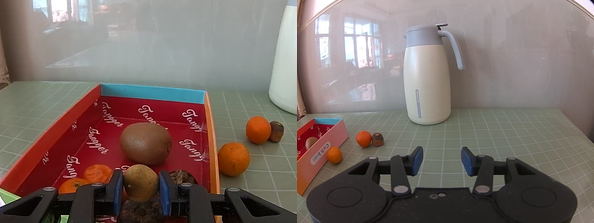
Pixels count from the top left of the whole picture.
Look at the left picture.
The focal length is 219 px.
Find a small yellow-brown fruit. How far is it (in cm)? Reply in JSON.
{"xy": [140, 180], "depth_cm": 13.2}
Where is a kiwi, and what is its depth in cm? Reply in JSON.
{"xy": [145, 143], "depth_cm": 23.2}
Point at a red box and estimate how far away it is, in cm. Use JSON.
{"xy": [80, 113], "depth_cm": 27.8}
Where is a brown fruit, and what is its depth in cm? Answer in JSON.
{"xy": [277, 131], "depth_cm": 27.2}
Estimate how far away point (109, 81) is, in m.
0.555
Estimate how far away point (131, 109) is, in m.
0.339
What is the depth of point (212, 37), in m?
0.446
